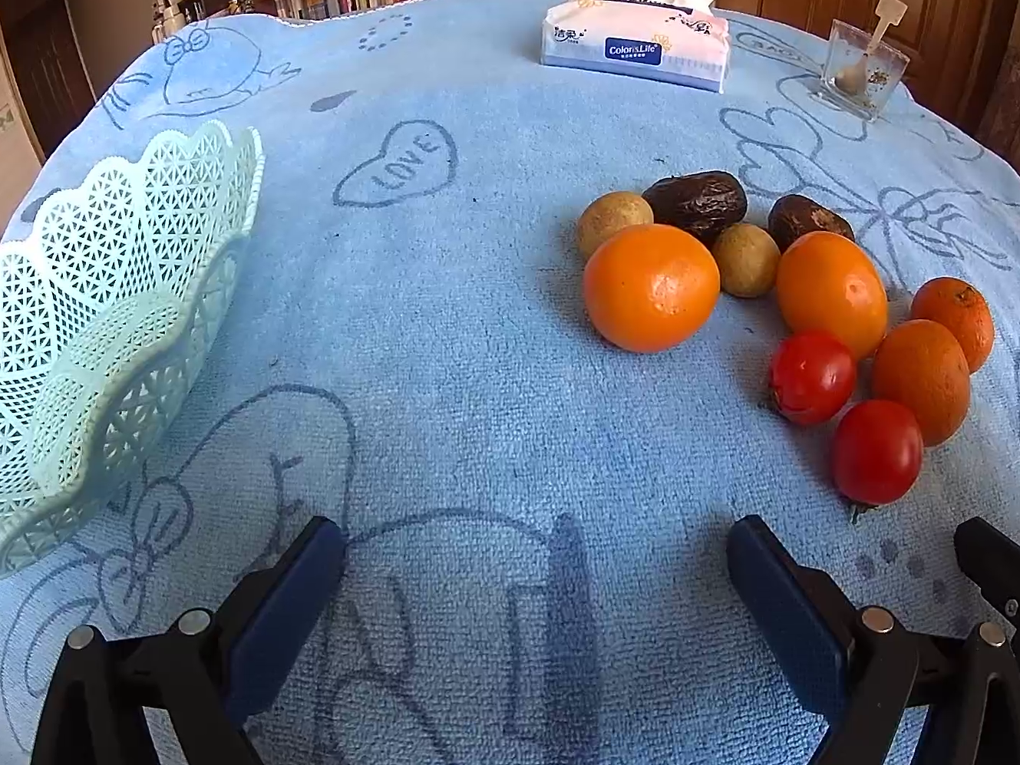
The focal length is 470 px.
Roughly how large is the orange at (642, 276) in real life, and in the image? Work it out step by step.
True span: about 3.5 cm
Opposite edges: (610, 237), (689, 335)
Span in pixels = sqrt((689 - 610)^2 + (335 - 237)^2) = 126 px
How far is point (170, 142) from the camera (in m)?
0.15
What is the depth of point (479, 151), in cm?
20.6
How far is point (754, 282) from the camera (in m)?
0.14
